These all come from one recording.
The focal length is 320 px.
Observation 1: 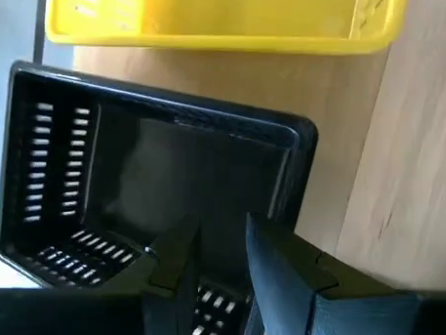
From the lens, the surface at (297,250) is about 76 millimetres away.
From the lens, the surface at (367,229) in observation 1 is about 293 millimetres away.
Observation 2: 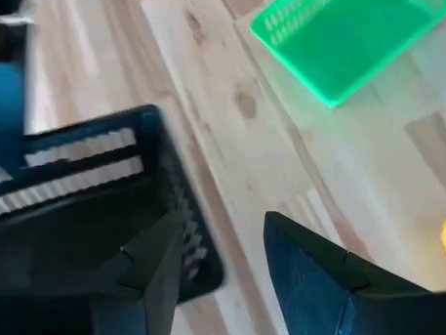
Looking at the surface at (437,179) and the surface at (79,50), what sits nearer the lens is the surface at (437,179).
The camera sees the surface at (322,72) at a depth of 324 millimetres.
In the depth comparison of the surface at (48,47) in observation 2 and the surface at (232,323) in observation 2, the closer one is the surface at (232,323) in observation 2.
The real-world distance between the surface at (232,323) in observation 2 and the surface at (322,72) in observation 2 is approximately 263 millimetres.
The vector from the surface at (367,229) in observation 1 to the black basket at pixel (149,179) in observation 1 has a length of 202 millimetres.
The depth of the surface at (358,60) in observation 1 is 162 millimetres.
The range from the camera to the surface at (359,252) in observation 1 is 296 millimetres.
